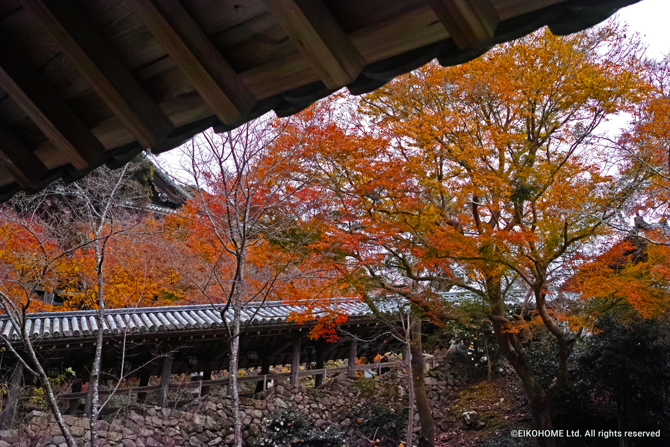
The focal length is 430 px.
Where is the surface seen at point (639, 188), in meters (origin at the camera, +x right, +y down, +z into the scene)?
(5.61, -0.64, 7.85)

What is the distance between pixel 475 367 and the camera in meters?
15.1

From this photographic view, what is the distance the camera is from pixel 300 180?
821 centimetres

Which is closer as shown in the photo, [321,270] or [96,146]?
[96,146]

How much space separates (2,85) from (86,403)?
32.2ft

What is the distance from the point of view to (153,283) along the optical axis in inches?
462

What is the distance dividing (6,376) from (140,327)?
2.67 m

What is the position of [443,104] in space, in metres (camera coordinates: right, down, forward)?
(2.25, -2.49, 8.88)

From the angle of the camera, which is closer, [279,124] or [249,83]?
[249,83]

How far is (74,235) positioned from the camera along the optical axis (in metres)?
10.8

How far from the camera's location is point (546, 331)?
13.2 m

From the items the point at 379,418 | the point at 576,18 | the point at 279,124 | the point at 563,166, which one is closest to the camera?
the point at 576,18

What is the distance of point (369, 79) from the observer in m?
1.21

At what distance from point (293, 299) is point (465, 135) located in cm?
554

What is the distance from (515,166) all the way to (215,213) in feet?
20.1

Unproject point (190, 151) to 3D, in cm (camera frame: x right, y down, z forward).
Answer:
(-220, -109, 646)

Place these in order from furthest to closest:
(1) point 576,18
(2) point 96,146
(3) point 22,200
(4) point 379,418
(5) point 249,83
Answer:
(4) point 379,418
(3) point 22,200
(2) point 96,146
(5) point 249,83
(1) point 576,18

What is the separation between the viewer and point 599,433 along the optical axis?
444 inches

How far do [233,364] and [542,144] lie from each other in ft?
24.6

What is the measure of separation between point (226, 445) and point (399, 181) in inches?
289

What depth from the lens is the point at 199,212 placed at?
8422 mm

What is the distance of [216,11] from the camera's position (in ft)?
3.90

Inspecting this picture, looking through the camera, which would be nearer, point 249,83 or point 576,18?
point 576,18
